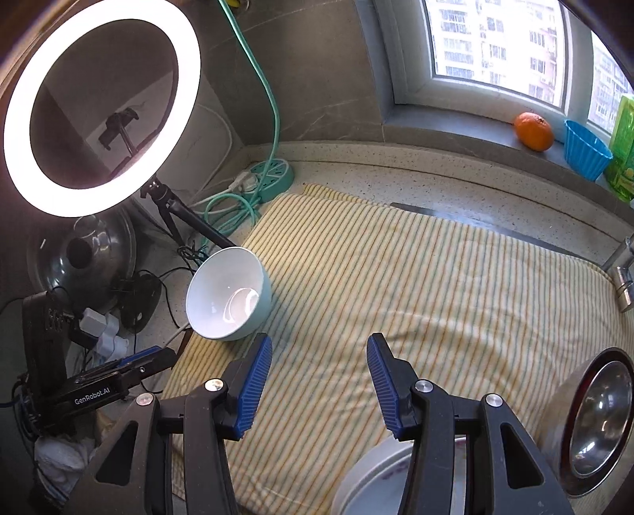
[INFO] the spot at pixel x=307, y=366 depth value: 10 inches
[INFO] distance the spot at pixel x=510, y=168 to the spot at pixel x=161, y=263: 28 inches
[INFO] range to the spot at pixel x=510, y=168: 11 inches
